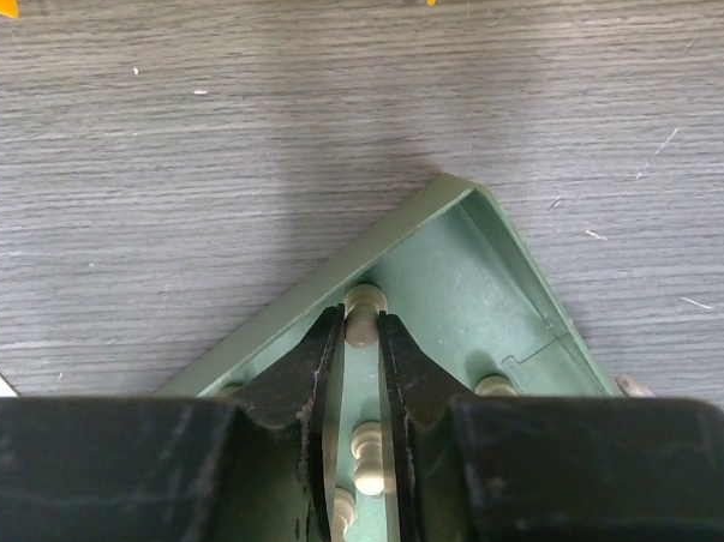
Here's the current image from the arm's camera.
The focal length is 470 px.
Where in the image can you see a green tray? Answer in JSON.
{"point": [500, 279]}
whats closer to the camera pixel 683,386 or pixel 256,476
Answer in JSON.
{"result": "pixel 256,476"}
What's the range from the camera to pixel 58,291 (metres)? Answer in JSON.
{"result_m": 0.175}
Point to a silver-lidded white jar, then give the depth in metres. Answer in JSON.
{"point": null, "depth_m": null}
